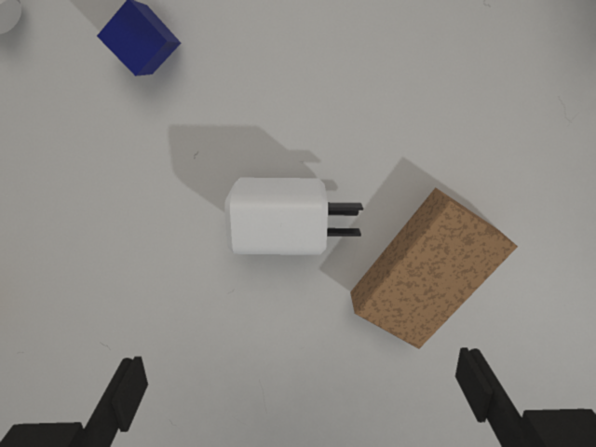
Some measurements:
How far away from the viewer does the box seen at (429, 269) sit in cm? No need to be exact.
Approx. 19 cm.
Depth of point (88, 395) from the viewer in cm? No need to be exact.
Approx. 25 cm.
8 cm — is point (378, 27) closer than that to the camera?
Nope.
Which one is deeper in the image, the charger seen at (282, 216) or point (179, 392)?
Point (179, 392).
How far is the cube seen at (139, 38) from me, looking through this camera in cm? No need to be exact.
Approx. 15 cm.
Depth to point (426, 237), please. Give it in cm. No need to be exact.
Approx. 18 cm.
